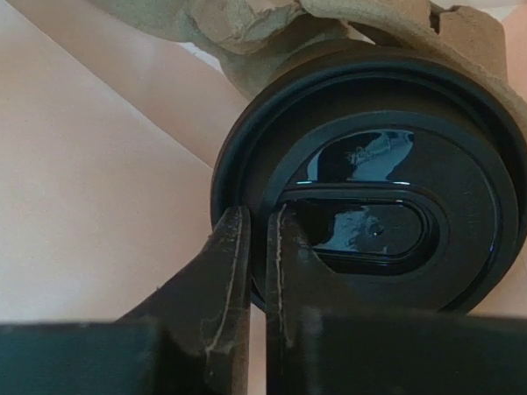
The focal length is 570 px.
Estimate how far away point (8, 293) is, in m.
0.230
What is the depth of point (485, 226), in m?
0.146
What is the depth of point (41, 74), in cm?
24.1
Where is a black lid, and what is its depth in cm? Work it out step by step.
Location: (373, 142)
Edge pixels: (252, 103), (522, 242)
Size in the image = √((522 - 252)² + (242 - 103)²) = 304 px
Physical size ≈ 7.9 cm
Distance = focal length · physical size / size in the image = 570 · 7.9 / 304 = 14.8 cm
